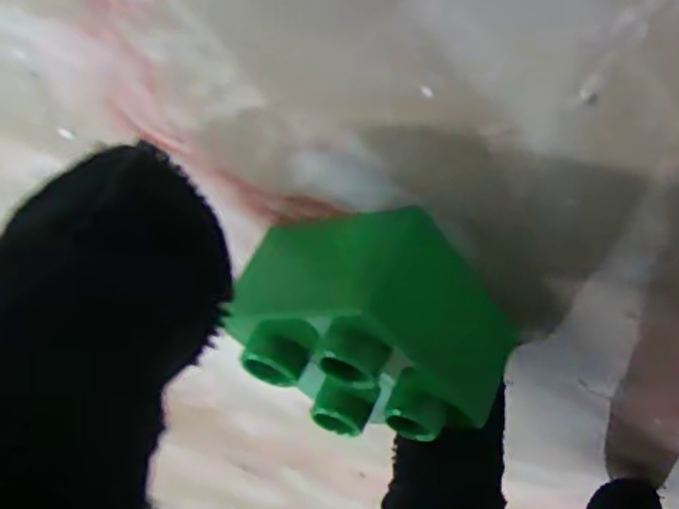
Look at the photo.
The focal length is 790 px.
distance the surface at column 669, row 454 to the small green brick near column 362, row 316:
8.3 cm
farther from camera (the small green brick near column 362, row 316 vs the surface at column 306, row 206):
the surface at column 306, row 206
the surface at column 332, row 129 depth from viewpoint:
11.6 cm
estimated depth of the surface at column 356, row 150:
11.8 cm
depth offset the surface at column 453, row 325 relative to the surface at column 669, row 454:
-2.8 cm
